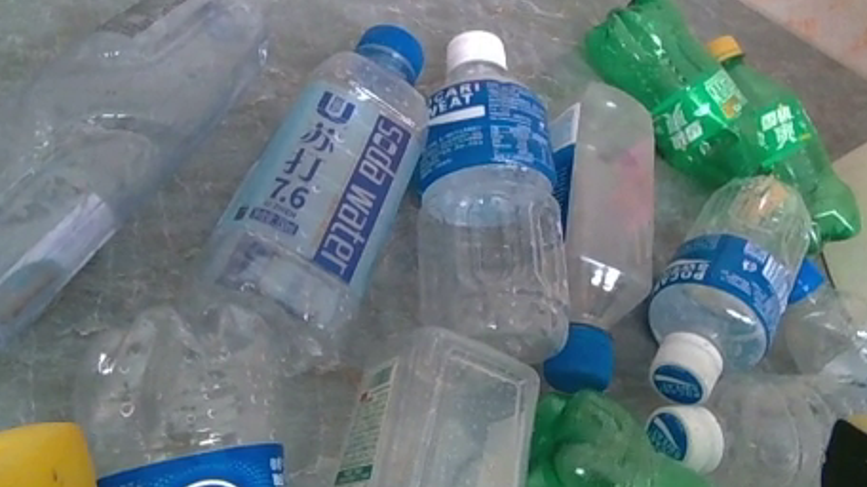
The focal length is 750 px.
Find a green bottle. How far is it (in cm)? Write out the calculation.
Position in the image: (784, 141)
Edge pixels: (718, 39), (833, 240)
Apparent size = sqrt((833 - 718)^2 + (240 - 39)^2) = 232 px
True size ≈ 15.6 cm
Distance = focal length * true size / apparent size = 750 * 15.6 / 232 = 50.4 cm
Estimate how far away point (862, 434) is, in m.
0.084
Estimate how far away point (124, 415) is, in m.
0.212
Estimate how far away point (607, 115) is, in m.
0.391
